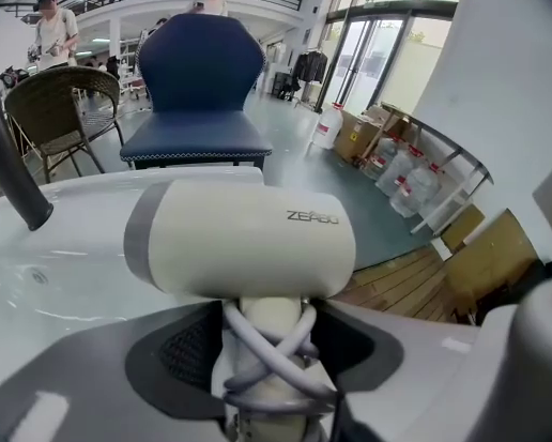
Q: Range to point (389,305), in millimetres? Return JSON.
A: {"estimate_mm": 739}
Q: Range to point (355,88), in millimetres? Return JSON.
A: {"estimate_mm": 2396}
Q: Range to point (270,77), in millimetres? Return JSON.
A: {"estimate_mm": 4154}
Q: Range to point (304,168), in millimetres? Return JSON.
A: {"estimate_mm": 1372}
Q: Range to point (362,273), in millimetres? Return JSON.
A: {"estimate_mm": 843}
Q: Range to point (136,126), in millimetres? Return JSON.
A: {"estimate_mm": 1374}
